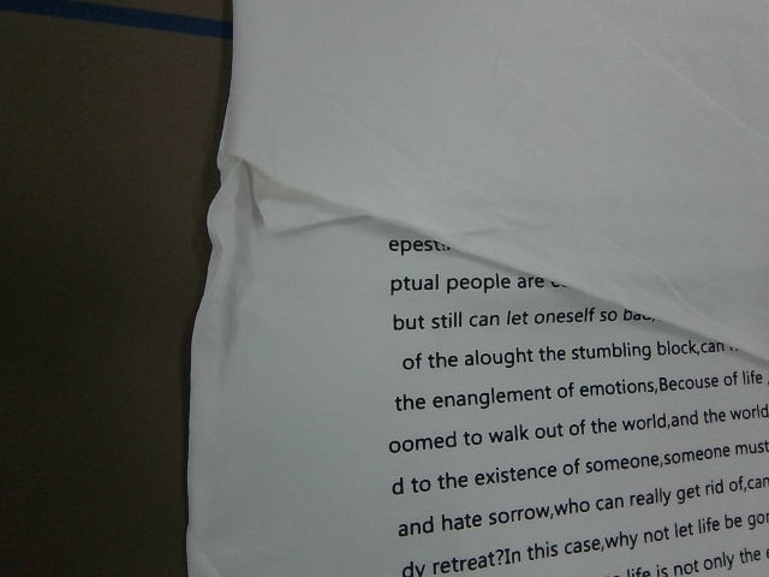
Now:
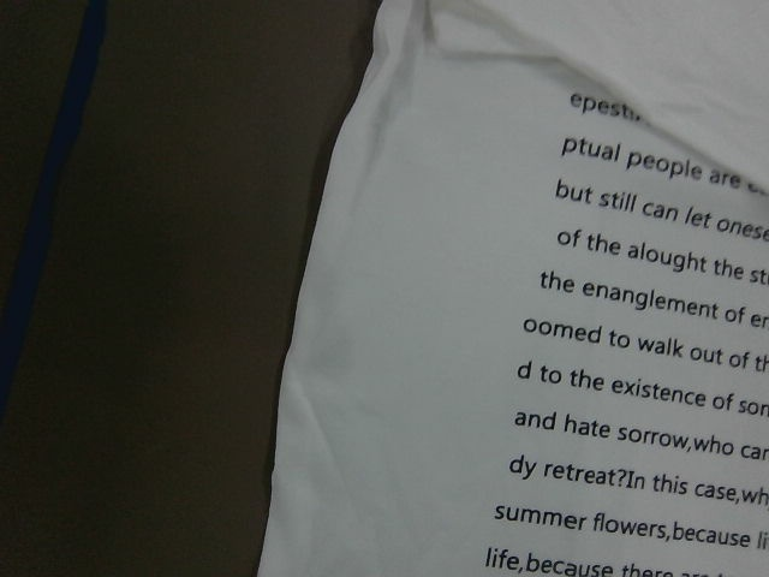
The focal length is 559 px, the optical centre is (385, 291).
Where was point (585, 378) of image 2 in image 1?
[451, 479]
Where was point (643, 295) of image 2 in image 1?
[485, 394]
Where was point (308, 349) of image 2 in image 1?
[201, 519]
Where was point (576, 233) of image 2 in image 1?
[417, 357]
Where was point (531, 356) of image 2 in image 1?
[401, 472]
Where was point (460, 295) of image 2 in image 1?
[328, 435]
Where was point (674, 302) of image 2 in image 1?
[512, 393]
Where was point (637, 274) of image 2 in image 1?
[476, 378]
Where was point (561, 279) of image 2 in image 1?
[413, 399]
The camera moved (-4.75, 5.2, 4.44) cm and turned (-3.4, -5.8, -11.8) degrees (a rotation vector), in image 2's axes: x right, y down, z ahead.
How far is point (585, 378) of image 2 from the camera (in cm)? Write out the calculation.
Match in image 1: (451, 479)
Lens distortion: small
Without the rotation = (451, 479) rotated by (3.4, 5.8, 11.8) degrees = (470, 460)
Parallax in x = 470 - 585 = -115 px
Pixels from centre = 470 - 385 = 85 px
Depth = (focal length · move right - pixels from centre · move ahead) / parallax = (559 · (-4.75) - 85 · 4.44) / (-115) = (-2655.25 - 377.4) / (-115) = -3032.65 / (-115) = 26.4 cm
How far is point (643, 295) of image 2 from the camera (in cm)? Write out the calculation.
Match in image 1: (485, 394)
Lens distortion: small
Without the rotation = (485, 394) rotated by (3.4, 5.8, 11.8) degrees = (523, 386)
Parallax in x = 523 - 643 = -120 px
Pixels from centre = 523 - 385 = 138 px
Depth = (focal length · move right - pixels from centre · move ahead) / parallax = (559 · (-4.75) - 138 · 4.44) / (-120) = (-2655.25 - 612.72) / (-120) = -3267.97 / (-120) = 27.2 cm
